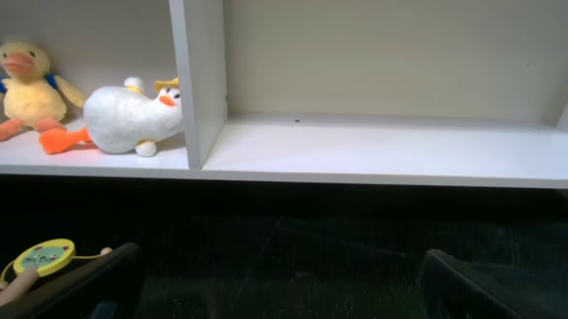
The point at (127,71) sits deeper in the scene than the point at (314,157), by 8.7 cm.
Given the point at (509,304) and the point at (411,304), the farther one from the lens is the point at (411,304).
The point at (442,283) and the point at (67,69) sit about 54.0 cm from each other.
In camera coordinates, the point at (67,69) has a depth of 43.5 cm.
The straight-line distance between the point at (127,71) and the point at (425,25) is 45.0 cm.
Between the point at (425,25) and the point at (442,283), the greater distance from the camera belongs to the point at (425,25).
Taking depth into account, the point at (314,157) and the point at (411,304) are 18.1 cm apart.
